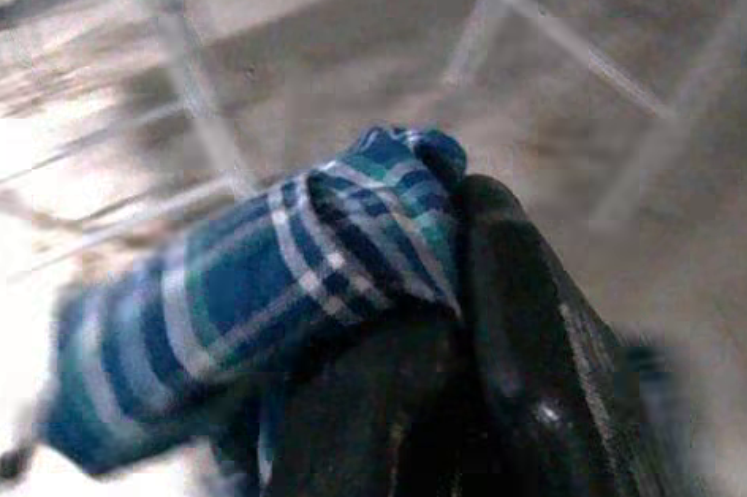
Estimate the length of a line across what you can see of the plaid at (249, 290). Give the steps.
True span ≈ 1.8 cm
Opposite edges: (214, 219), (288, 369)
Apparent span = √((288 − 214)² + (369 − 219)²) = 167 px
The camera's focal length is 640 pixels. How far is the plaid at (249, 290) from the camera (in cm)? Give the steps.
Distance from the camera = focal length × true span / apparent span = 640 × 1.8 / 167 = 6.9 cm
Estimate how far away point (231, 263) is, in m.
0.066
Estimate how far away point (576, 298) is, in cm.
7.1
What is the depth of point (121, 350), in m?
0.068
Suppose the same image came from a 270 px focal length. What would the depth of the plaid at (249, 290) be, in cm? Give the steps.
Distance from the camera = focal length × true span / apparent span = 270 × 1.8 / 167 = 2.9 cm
